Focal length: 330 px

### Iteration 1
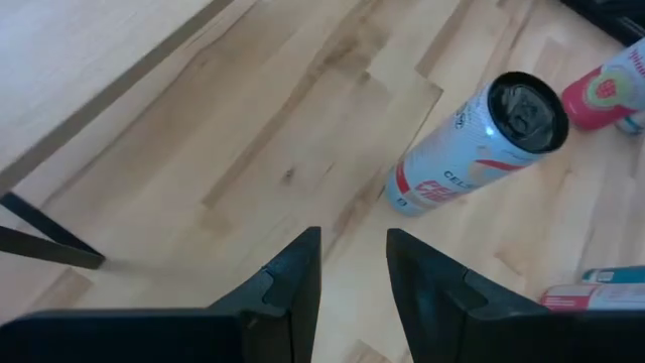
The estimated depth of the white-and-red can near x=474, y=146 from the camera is 20.2 cm.
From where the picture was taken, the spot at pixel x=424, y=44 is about 40.2 cm away.
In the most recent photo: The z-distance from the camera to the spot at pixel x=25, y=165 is 13.6 cm.

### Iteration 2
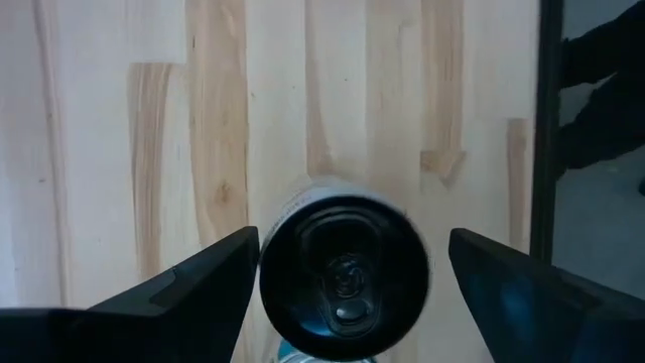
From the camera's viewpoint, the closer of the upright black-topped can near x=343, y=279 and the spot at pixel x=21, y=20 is the upright black-topped can near x=343, y=279.
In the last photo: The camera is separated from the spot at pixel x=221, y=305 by 7.8 cm.
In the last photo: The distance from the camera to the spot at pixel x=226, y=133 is 24.7 cm.

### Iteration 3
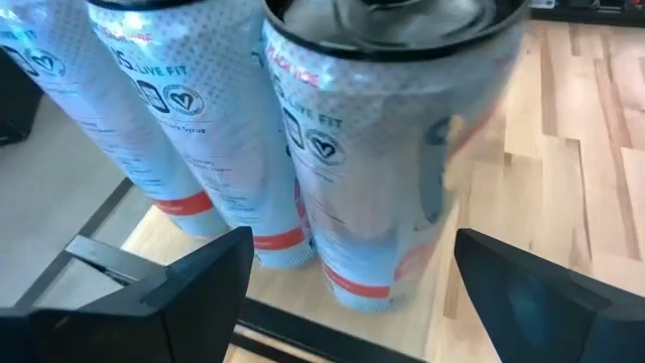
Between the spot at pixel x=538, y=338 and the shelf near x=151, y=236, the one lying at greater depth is the shelf near x=151, y=236.
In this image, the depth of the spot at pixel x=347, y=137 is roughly 6.7 cm.
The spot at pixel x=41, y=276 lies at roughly 132.3 cm from the camera.

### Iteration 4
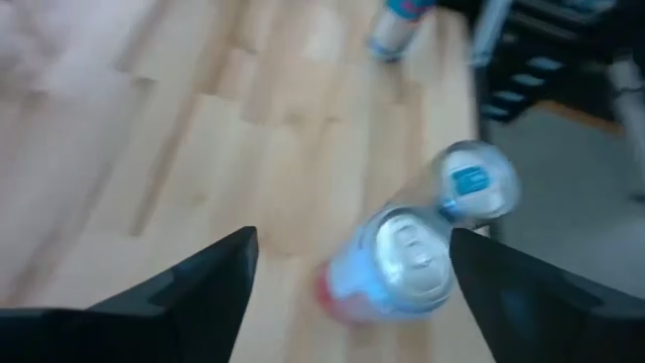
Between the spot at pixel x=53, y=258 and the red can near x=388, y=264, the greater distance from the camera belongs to the spot at pixel x=53, y=258.

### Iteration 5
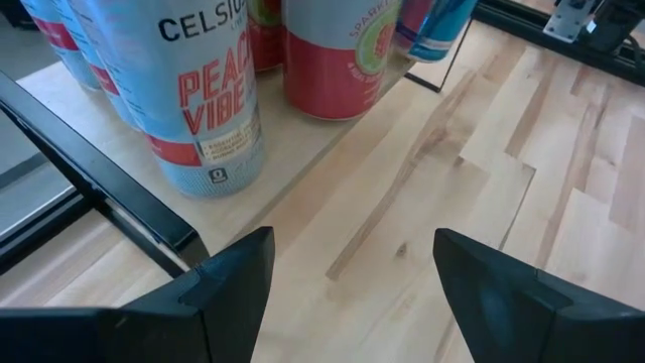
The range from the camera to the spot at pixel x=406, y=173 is 38.5 cm.

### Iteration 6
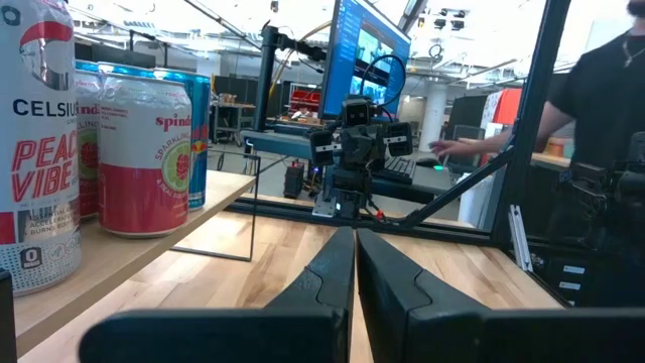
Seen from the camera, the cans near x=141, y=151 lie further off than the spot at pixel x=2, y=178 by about 8.0 cm.
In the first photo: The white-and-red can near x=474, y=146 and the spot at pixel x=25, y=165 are 22.9 cm apart.
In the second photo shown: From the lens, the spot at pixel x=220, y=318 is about 7.8 cm away.
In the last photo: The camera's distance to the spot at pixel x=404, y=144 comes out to 62.0 cm.
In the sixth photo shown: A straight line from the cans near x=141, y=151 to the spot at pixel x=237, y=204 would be 57.8 cm long.
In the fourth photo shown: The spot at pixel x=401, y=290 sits 17.1 cm from the camera.
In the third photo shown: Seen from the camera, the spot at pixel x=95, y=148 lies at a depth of 172.4 cm.
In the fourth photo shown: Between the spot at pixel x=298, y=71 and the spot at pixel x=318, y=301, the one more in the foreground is the spot at pixel x=318, y=301.
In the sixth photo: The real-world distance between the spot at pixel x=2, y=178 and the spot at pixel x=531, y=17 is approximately 471.6 cm.
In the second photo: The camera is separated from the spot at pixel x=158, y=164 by 24.4 cm.
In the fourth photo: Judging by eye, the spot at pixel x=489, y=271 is 8.5 cm from the camera.
